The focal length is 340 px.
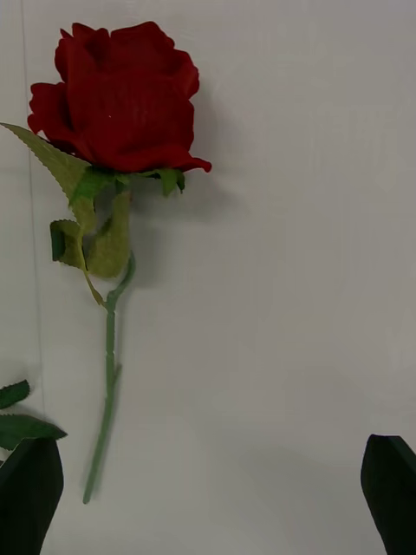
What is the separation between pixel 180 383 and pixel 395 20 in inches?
9.60

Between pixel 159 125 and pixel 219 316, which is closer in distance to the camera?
pixel 159 125

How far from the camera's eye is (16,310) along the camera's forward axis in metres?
0.241

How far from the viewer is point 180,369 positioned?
23.3cm

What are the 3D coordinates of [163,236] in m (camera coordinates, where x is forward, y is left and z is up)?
(0.215, 0.025, 0.027)

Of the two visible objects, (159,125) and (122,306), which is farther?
(122,306)

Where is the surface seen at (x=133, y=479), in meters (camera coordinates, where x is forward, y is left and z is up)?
(0.258, 0.054, -0.153)

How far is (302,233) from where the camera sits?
0.204m

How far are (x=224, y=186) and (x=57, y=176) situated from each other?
9.4 cm

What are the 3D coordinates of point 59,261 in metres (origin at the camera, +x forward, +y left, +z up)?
(0.219, 0.093, 0.011)

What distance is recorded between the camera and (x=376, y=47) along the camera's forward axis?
7.03 inches

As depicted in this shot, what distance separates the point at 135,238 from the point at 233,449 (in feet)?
0.531

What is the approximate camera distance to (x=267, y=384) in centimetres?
22.6

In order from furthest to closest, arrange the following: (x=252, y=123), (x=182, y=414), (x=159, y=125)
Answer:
1. (x=182, y=414)
2. (x=252, y=123)
3. (x=159, y=125)

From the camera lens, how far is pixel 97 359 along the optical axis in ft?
0.788

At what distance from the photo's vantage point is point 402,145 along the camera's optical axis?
0.186m

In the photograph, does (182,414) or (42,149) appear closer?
(42,149)

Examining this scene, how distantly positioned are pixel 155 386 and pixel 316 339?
0.373 ft

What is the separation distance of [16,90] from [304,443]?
296 mm

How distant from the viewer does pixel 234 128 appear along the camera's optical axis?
19.7 centimetres

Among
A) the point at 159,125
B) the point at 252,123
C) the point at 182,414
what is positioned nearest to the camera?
the point at 159,125

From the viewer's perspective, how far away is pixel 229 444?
0.787 ft

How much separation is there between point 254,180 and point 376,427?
0.178 m
